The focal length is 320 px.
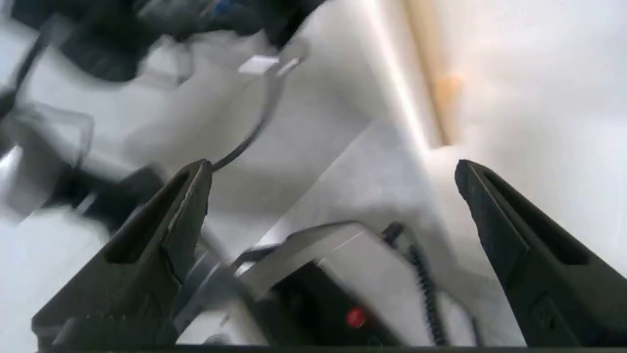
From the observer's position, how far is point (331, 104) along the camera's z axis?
88.3 centimetres

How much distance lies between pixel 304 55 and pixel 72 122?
19.43 inches

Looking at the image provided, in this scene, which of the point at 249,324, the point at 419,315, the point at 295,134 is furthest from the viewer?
the point at 295,134

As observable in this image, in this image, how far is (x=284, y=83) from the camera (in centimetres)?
77.6

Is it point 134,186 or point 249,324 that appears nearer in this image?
point 249,324

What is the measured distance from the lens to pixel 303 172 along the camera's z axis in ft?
3.142

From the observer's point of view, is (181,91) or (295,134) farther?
(295,134)

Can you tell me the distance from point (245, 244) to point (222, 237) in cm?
9.2

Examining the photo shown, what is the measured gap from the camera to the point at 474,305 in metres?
0.676

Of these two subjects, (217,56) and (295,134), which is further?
(295,134)

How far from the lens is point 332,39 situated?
2.569 ft

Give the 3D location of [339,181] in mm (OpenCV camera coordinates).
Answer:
(80, 20, 967)

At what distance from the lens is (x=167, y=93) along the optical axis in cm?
64.4

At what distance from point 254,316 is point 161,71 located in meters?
0.488

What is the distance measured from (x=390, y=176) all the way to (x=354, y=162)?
0.132m

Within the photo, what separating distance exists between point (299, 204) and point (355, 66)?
1.449 ft

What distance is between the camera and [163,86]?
633 millimetres

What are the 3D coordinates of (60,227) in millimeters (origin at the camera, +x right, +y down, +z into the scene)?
(-511, 107, 644)

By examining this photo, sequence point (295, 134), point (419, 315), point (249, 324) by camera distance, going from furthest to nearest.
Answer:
1. point (295, 134)
2. point (419, 315)
3. point (249, 324)

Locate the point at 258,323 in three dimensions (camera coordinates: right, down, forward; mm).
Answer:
(-64, 175, 378)

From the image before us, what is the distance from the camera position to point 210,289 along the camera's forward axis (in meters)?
0.415

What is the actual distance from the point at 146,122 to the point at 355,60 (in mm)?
530

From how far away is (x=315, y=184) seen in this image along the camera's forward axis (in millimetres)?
1010
